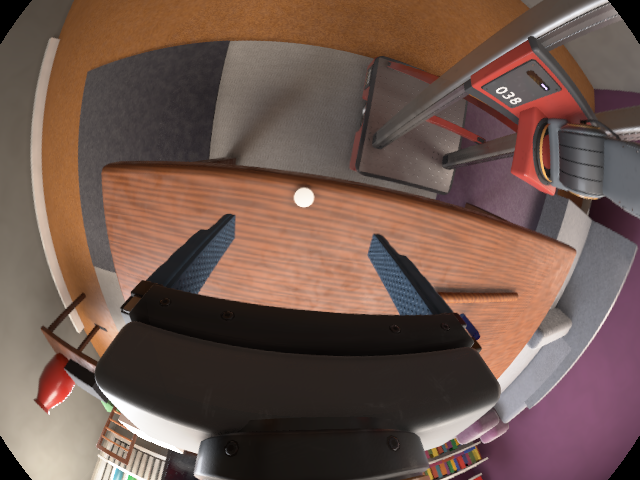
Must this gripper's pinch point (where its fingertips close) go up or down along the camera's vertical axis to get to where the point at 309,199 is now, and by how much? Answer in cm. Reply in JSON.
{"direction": "up", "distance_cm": 6.1}

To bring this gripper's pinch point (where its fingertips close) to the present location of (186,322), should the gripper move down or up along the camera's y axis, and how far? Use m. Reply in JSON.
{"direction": "down", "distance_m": 0.030}

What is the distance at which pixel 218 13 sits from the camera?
0.711 m

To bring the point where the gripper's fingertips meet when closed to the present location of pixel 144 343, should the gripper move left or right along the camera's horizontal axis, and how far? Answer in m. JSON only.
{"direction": "left", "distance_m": 0.035}

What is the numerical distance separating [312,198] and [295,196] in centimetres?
2.7

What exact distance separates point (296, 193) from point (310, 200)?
0.083 feet

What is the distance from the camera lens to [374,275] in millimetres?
433

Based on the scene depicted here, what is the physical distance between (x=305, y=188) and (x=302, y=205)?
0.028 m

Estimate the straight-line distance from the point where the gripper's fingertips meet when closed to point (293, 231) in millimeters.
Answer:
181

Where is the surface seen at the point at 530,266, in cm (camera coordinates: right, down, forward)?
(65.0, 8.2, 47.9)

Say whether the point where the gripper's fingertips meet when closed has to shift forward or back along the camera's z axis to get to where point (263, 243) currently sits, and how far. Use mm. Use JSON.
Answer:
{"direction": "forward", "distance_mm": 183}

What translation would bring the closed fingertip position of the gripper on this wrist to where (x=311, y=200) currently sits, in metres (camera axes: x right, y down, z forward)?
(0.001, -0.060, 0.152)

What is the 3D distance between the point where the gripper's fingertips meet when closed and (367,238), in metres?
0.218

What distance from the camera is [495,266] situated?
1.505 feet

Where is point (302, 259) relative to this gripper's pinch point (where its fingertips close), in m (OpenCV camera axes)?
(-0.017, 0.039, 0.201)

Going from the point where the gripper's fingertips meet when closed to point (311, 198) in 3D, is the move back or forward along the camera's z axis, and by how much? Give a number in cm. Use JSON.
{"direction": "forward", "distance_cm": 15.1}

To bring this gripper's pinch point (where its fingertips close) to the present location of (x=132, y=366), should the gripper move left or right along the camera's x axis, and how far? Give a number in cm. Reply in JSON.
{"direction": "left", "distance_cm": 3.3}

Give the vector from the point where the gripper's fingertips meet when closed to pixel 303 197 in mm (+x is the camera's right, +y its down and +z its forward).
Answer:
(-11, -64, 149)

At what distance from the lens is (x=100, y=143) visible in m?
0.882

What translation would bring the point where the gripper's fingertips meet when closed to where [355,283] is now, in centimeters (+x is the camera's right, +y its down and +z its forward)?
(8.5, 9.0, 22.9)
